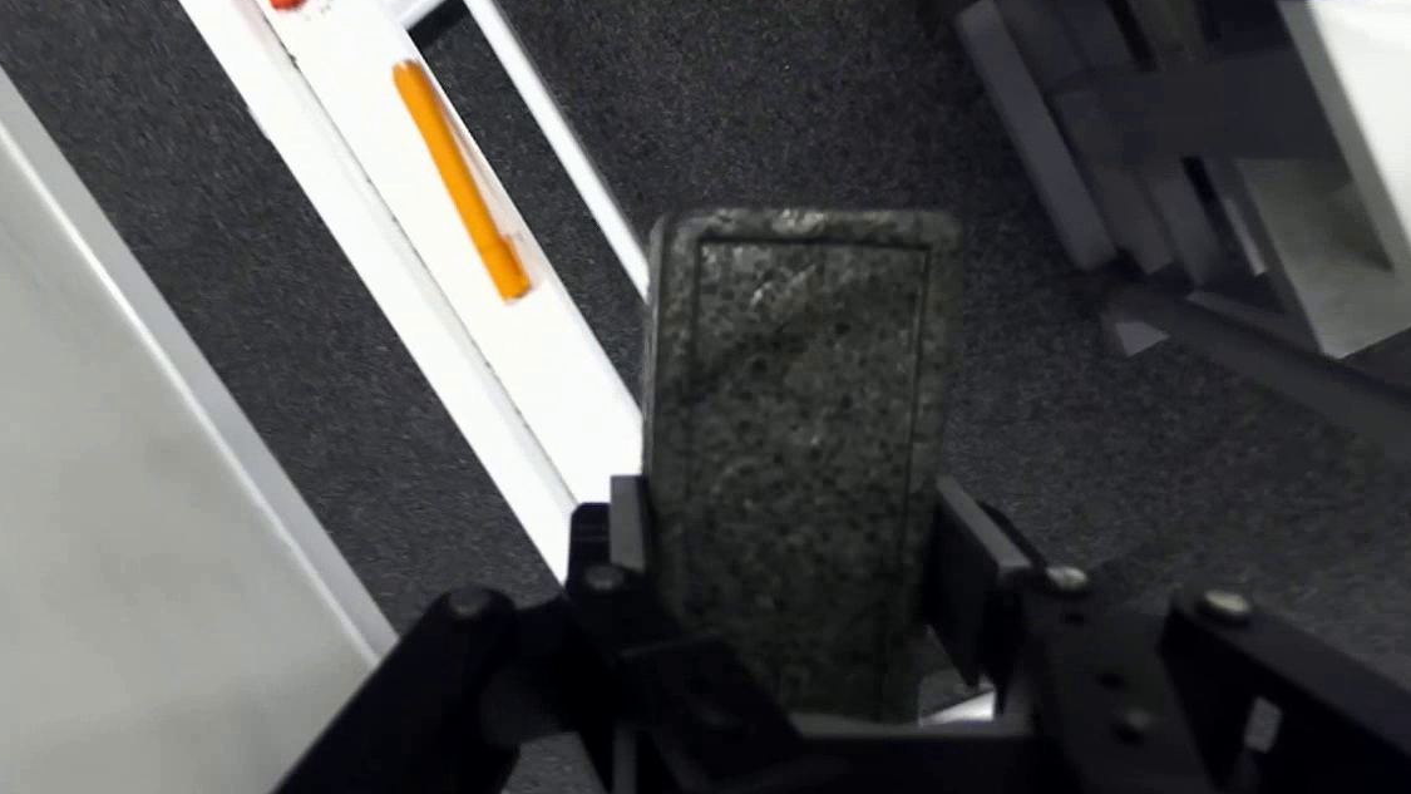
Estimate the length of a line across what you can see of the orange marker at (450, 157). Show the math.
Physical size ≈ 13.7 cm
Endpoints: (402, 62), (520, 297)
Apparent size = √((520 - 402)² + (297 - 62)²) = 263 px
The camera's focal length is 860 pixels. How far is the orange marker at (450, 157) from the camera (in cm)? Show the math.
Distance = focal length · physical size / apparent size = 860 · 13.7 / 263 = 44.8 cm
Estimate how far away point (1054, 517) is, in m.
1.254
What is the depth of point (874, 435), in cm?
14.7
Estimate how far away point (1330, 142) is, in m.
0.560
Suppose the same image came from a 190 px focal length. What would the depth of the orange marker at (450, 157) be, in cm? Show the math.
Distance = focal length · physical size / apparent size = 190 · 13.7 / 263 = 9.9 cm
